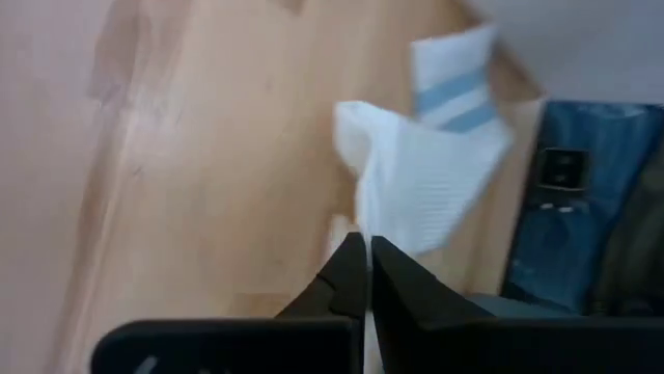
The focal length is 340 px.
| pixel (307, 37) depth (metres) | 0.154 |
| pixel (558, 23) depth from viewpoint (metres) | 0.234 |
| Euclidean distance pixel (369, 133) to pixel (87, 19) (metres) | 0.122 |
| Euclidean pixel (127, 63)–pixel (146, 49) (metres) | 0.008 |
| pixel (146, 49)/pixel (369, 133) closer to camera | pixel (146, 49) |
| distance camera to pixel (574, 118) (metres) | 0.377 |
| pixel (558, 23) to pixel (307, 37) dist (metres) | 0.194 |
